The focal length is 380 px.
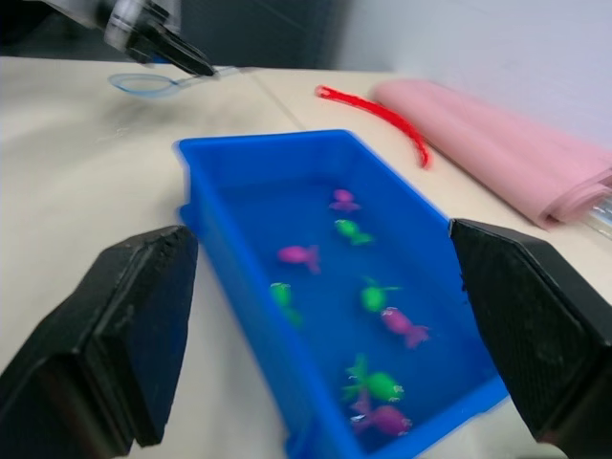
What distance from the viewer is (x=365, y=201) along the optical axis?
39.5cm

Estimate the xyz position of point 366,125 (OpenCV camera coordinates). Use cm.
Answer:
(10.2, -17.0, 62.9)

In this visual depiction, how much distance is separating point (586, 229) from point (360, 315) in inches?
16.48

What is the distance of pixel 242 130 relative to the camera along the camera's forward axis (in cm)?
49.4

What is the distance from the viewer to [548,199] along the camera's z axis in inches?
18.73

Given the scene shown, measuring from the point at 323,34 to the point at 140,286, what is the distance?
3.578 ft

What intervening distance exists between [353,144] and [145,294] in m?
0.337

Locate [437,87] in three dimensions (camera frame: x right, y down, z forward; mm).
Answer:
(254, -269, 720)

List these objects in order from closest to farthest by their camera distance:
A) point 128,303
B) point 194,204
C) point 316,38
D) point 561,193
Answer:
point 128,303 < point 194,204 < point 561,193 < point 316,38

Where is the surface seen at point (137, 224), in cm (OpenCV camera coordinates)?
(-14.6, -0.2, 32.4)

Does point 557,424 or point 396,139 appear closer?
point 557,424

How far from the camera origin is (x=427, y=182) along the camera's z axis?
0.525 meters

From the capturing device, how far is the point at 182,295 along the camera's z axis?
0.084m

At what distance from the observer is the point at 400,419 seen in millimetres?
225

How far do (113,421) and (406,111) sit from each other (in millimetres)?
686

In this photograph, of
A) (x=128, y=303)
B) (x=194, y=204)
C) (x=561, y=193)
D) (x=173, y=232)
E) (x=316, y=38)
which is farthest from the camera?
(x=316, y=38)

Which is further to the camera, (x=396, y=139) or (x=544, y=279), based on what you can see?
(x=396, y=139)

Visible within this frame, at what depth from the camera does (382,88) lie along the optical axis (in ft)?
2.345

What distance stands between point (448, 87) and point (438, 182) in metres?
0.362

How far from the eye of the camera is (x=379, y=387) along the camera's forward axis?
23.9cm

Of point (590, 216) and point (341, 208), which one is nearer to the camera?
point (341, 208)

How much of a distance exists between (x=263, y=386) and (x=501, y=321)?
0.637 ft

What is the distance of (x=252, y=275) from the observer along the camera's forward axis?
0.217m
